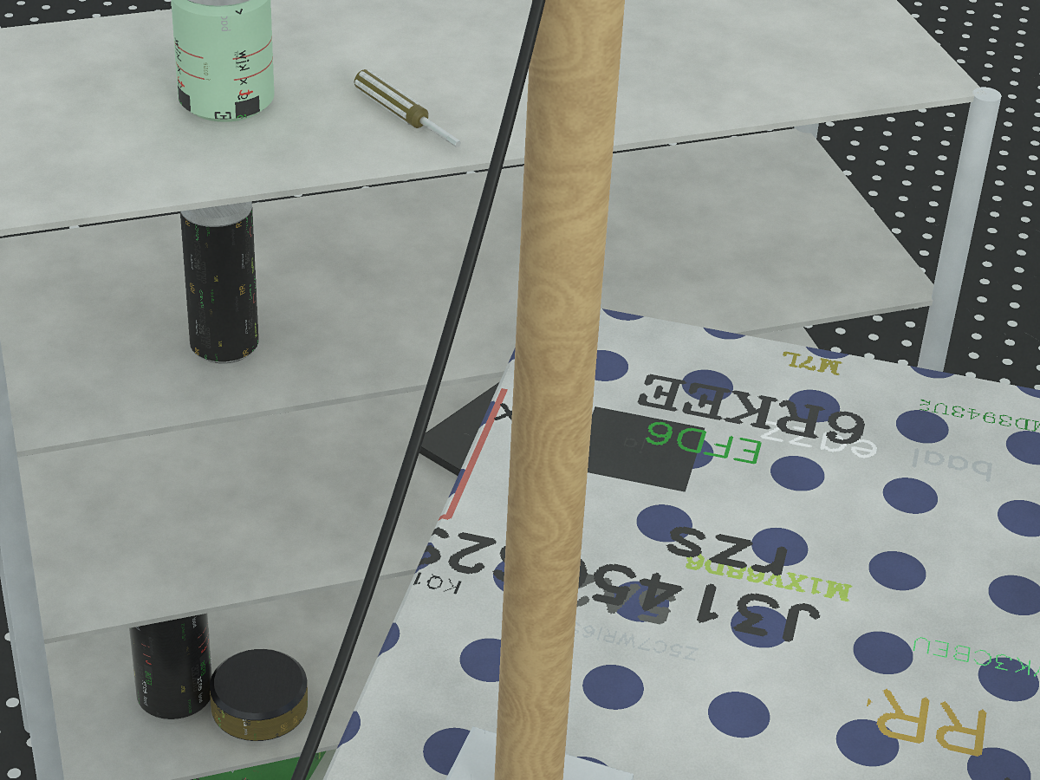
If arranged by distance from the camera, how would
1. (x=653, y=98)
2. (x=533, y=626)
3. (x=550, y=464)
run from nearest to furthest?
(x=550, y=464)
(x=533, y=626)
(x=653, y=98)

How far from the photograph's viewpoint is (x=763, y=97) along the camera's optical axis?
5.113ft

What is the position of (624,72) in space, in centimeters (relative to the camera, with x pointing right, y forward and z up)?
(8.0, 158.0, 24.3)

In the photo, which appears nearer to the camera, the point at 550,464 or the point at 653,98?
the point at 550,464

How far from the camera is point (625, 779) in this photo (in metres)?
0.837

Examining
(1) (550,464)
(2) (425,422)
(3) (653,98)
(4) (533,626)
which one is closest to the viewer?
(2) (425,422)

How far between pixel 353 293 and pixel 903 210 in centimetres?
138.3

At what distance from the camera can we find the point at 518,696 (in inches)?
30.35

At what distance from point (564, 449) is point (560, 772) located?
6.69 inches

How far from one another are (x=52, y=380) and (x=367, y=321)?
9.81 inches

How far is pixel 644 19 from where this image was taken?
1.648 m

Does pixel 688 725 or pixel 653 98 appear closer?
pixel 688 725

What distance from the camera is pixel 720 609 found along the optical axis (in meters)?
0.938

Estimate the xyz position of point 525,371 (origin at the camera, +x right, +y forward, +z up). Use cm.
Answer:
(0.2, 67.9, 0.6)

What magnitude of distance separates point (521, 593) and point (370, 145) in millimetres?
792

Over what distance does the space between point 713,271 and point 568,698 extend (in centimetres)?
96.5

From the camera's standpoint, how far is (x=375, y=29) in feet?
5.305

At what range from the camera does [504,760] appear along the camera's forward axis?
79.7 cm

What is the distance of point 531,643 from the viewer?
0.752m

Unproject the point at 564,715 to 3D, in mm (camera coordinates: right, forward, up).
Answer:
(17, 785, -124)

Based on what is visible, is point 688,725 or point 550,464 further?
point 688,725

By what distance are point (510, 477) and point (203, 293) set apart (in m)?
0.868

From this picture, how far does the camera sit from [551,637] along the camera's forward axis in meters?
0.750
